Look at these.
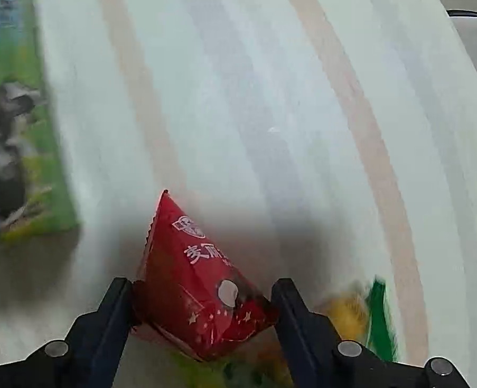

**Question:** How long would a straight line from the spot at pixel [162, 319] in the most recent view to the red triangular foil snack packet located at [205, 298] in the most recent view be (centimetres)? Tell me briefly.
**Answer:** That's roughly 1.7 centimetres.

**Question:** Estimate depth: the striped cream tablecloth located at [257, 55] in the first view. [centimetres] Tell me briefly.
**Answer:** The striped cream tablecloth located at [257, 55] in the first view sits about 12.6 centimetres away.

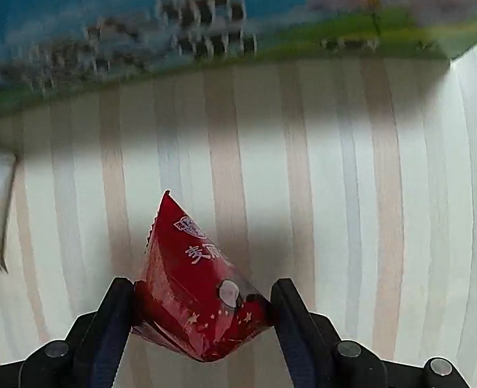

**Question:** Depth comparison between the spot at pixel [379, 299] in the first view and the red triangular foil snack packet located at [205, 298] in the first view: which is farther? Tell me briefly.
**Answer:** Probably the spot at pixel [379, 299] in the first view.

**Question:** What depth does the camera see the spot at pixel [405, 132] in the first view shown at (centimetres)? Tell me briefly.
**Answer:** That's 12.5 centimetres.

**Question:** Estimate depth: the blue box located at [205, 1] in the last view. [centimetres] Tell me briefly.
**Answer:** Approximately 9.3 centimetres.

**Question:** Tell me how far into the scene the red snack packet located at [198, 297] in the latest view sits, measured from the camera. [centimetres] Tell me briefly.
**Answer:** Estimated at 8.5 centimetres.

